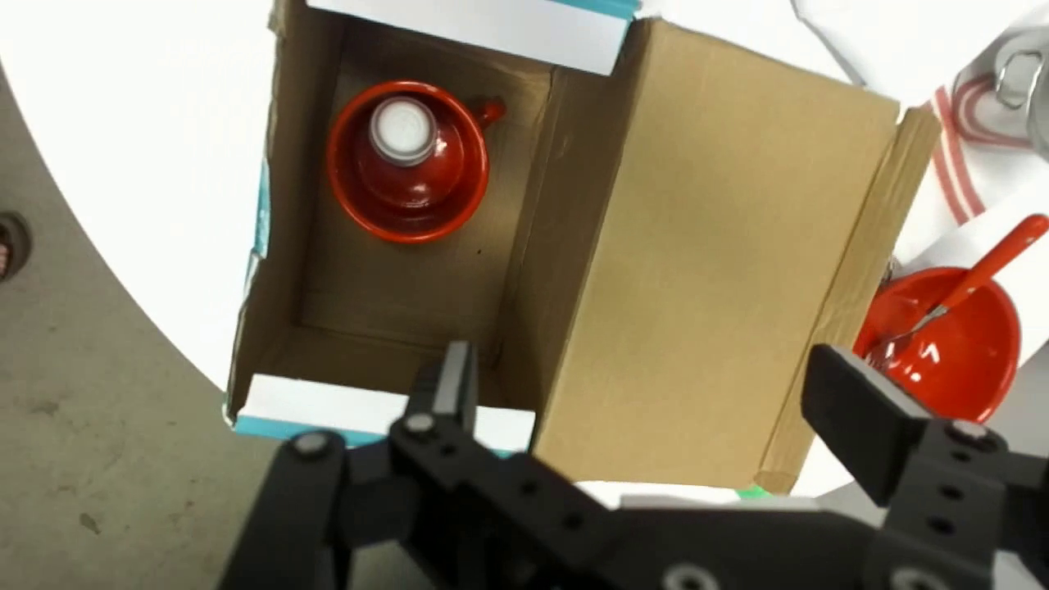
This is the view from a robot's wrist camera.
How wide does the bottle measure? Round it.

The bottle: about 4 centimeters.

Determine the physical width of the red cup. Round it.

I'd estimate 9 centimeters.

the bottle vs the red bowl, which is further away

The red bowl is the more distant one.

